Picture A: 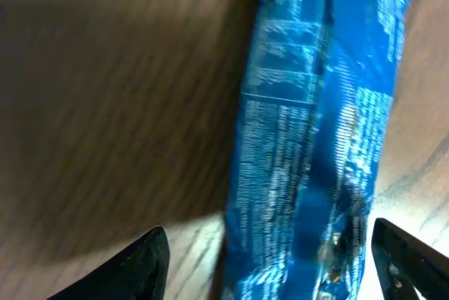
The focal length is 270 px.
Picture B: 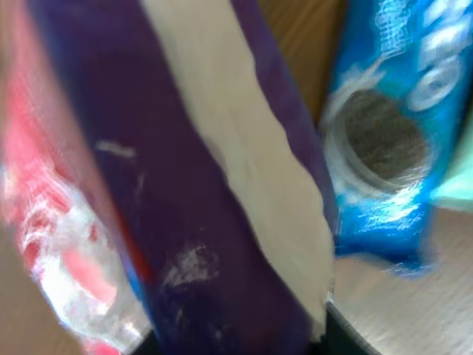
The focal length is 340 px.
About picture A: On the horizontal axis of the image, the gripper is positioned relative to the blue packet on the left.
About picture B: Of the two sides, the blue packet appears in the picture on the right.
